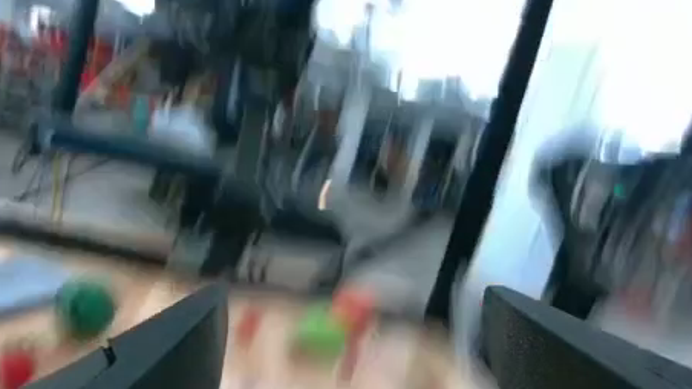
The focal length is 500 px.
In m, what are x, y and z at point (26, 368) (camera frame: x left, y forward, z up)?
(0.241, 0.349, -0.131)

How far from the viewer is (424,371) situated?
0.545 metres

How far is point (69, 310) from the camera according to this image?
420 mm

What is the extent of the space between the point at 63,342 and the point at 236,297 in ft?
0.688

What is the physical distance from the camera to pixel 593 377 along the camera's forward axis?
2.84 inches

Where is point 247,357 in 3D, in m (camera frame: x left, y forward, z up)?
(0.095, 0.461, -0.156)

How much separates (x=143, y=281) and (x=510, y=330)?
530 mm

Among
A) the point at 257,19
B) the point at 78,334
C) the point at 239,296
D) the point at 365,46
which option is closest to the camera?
the point at 78,334

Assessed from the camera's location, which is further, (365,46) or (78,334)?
(365,46)

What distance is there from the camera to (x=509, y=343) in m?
0.095

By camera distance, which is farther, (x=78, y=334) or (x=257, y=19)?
(x=257, y=19)

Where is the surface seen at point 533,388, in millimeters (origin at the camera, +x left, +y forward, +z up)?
(-33, 87, -34)

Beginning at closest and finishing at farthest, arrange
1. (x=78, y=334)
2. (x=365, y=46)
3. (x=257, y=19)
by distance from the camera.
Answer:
(x=78, y=334) → (x=257, y=19) → (x=365, y=46)

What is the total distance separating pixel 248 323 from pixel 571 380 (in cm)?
48.3

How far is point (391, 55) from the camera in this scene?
95.76 inches

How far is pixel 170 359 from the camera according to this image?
0.071 meters

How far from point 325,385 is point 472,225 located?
40.6 centimetres

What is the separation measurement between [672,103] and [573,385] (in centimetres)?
185.8

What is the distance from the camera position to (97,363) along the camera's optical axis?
0.065 meters

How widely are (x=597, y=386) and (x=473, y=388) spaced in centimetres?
51.6

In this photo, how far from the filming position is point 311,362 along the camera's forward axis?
48.8 cm

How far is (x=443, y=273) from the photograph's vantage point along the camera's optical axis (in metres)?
0.809
